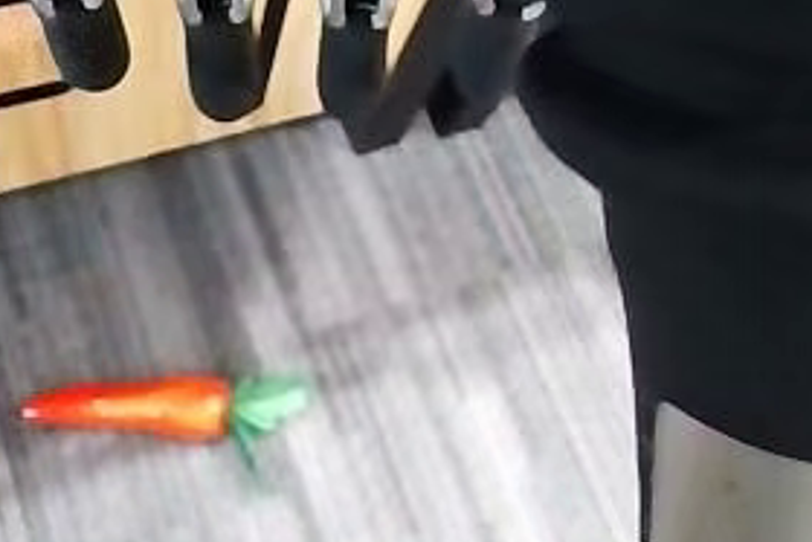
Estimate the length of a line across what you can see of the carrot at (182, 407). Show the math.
Actual size ≈ 19.2 cm
Edges: (21, 402), (297, 412)
Size in the image = √((297 - 21)² + (412 - 402)²) = 276 px
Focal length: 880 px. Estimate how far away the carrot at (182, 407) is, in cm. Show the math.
Distance = focal length × actual size / size in the image = 880 × 19.2 / 276 = 61.2 cm
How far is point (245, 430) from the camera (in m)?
0.62
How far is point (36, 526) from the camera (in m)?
0.58
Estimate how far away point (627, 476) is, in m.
0.64
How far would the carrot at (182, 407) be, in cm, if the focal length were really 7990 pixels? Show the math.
Distance = focal length × actual size / size in the image = 7990 × 19.2 / 276 = 555.8 cm
